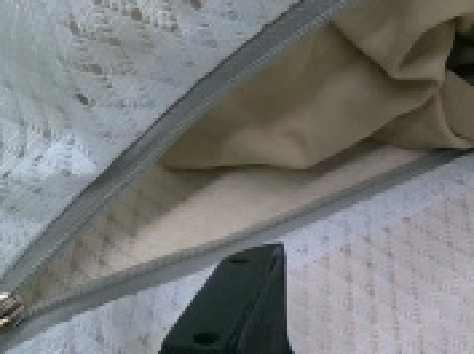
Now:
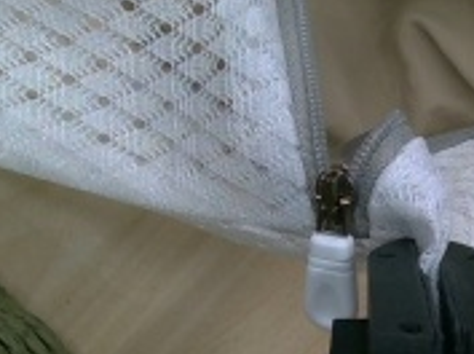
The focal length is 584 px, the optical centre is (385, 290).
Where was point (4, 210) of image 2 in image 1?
out of view
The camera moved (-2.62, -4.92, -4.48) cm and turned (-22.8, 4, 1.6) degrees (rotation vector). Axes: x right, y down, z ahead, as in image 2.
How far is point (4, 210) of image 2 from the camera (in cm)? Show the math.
Match in image 1: out of view, so can't triangulate
Estimated depth ~ 17.2 cm
